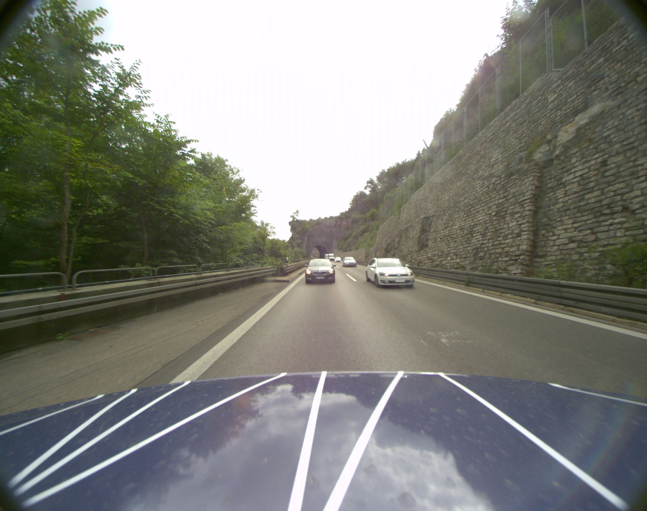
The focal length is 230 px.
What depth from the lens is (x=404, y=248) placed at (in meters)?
21.1

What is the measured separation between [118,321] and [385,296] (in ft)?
27.4

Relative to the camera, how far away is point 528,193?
8.56 m

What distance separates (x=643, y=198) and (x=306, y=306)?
9207 mm

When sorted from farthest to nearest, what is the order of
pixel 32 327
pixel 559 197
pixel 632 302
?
1. pixel 559 197
2. pixel 632 302
3. pixel 32 327

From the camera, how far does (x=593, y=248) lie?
21.0ft

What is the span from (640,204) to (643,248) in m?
1.14

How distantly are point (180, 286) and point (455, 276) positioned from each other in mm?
11881

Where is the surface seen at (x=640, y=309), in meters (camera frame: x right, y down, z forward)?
(6.40, 1.04, 4.61)

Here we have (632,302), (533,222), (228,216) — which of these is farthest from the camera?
(228,216)

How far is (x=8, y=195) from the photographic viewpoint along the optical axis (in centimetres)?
693

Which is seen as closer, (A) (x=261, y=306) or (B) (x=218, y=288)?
(A) (x=261, y=306)

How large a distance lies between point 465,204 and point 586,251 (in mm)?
7476

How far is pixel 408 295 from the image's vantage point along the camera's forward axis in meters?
9.24

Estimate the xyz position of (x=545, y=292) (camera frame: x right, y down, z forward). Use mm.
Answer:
(6393, 993, 6594)

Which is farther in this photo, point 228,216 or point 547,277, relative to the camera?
point 228,216

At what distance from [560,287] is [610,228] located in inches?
79.9

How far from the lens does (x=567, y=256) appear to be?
703 centimetres

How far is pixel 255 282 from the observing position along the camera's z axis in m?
13.2

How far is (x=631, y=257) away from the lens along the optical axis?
5447 mm

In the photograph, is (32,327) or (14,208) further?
(14,208)

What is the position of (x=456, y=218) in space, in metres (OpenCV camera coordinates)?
(7.59, -2.29, 13.12)

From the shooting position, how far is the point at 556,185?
7903 millimetres
